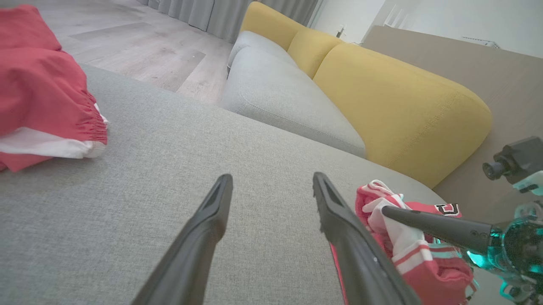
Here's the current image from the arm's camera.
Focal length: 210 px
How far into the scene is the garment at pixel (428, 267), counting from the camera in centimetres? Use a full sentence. In this image, the depth of the garment at pixel (428, 267) is roughly 15.8 cm.
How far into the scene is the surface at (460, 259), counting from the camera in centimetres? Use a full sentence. In this image, the depth of the surface at (460, 259) is roughly 16.6 cm.
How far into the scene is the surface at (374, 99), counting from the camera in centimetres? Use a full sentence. In this image, the depth of the surface at (374, 99) is roughly 93.8 cm.
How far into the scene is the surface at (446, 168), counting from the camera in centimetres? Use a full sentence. In this image, the depth of the surface at (446, 168) is roughly 79.3 cm.
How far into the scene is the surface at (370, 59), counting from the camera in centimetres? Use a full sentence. In this image, the depth of the surface at (370, 59) is roughly 108.2 cm.
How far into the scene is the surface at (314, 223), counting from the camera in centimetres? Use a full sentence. In this image, the depth of the surface at (314, 223) is roughly 26.7 cm.
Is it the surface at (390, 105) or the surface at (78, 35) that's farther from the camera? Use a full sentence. From the camera's viewpoint, the farther of the surface at (390, 105) and the surface at (78, 35) is the surface at (78, 35).
